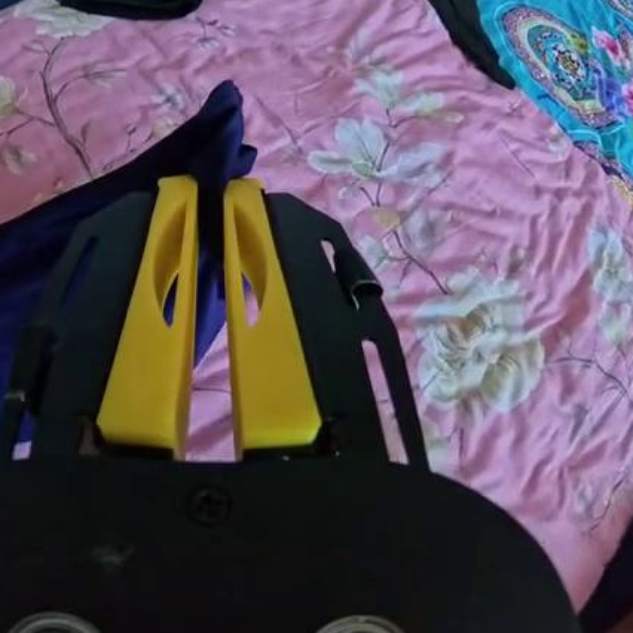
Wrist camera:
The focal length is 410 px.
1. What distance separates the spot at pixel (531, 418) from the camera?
It's 47.9 centimetres away.
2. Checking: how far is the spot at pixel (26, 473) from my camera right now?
Maybe 4.9 centimetres.
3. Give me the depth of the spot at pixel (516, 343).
49.9 centimetres, roughly.
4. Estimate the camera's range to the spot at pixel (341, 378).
Maybe 7.6 centimetres.
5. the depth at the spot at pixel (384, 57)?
Roughly 54.2 centimetres.
